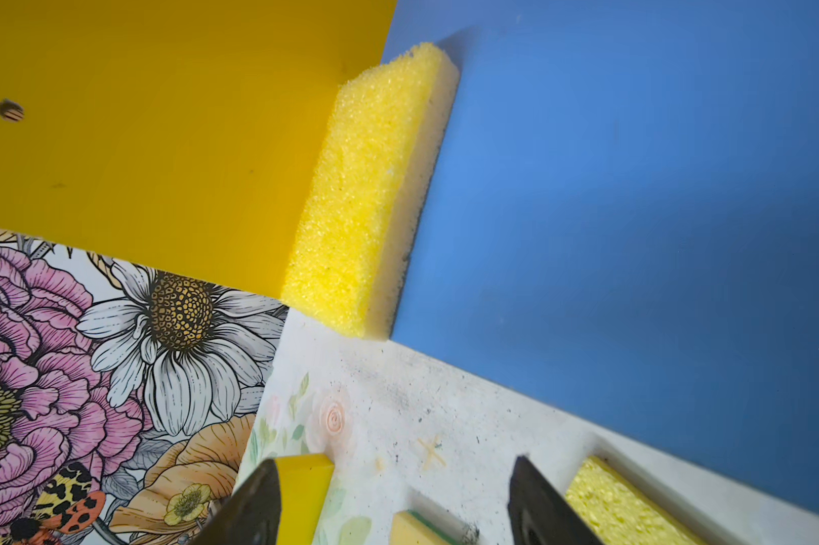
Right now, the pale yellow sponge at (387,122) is 13cm from the gripper tips.
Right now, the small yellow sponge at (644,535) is 16cm from the gripper tips.
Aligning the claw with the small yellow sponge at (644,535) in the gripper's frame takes 13cm to the right and 9cm down.
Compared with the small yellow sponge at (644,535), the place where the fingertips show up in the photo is higher.
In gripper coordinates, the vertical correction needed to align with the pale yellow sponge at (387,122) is 8cm up.
